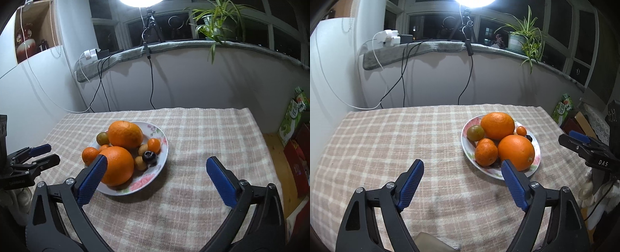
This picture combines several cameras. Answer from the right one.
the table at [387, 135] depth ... 0.247 metres
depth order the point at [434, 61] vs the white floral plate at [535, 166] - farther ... the point at [434, 61]
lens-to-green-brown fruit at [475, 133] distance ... 0.221 metres
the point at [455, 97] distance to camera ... 0.527 metres
